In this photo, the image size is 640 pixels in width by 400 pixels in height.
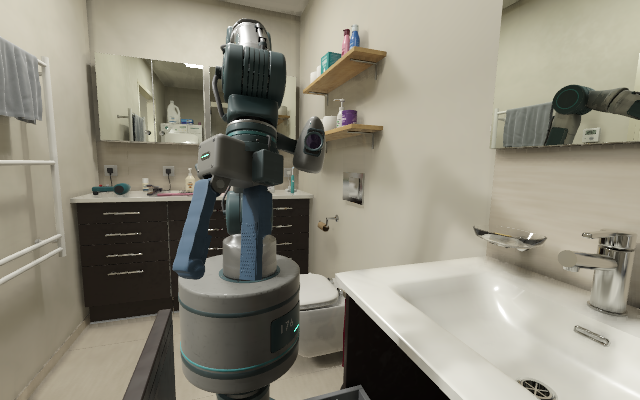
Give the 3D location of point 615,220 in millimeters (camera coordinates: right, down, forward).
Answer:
(557, 39, 542)

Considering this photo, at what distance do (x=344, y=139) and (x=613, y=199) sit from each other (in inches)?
50.75

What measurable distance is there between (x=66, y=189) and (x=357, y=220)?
1758 mm

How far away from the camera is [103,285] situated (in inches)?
75.29

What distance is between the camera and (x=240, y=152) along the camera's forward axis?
32.3 centimetres

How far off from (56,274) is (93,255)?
0.866ft

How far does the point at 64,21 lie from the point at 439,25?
7.148 ft

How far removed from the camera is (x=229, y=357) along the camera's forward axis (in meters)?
0.700

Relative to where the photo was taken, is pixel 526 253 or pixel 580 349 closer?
pixel 580 349

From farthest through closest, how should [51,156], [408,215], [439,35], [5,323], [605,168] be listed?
[51,156]
[5,323]
[408,215]
[439,35]
[605,168]

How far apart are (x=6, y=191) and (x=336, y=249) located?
64.38 inches

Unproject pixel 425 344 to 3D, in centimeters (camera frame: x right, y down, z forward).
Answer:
(14.6, 19.9, 39.6)

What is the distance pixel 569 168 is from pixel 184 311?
0.951 m

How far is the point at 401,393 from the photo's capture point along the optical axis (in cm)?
74.1

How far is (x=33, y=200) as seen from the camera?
1430 mm

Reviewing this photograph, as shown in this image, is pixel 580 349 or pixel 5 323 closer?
pixel 580 349

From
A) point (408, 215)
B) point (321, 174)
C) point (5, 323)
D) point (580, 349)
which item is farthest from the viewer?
point (321, 174)

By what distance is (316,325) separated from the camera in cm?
144.2

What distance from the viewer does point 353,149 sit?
160.0 centimetres

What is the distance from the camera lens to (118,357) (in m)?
1.644

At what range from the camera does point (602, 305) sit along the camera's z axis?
0.495m

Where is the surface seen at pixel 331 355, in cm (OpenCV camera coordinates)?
(6.8, 92.1, 170.1)
